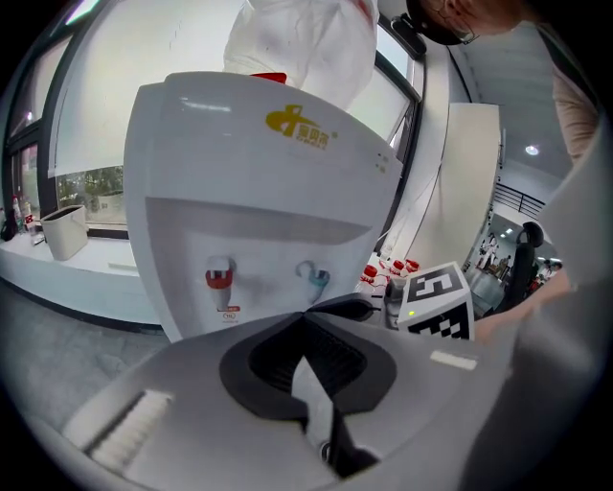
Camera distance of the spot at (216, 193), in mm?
105 millimeters
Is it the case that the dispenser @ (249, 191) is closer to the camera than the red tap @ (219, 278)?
yes
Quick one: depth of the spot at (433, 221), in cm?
87.5 centimeters
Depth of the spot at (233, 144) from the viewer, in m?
0.092 meters
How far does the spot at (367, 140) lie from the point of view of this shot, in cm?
12.5 centimeters
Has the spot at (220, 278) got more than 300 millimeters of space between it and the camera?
no
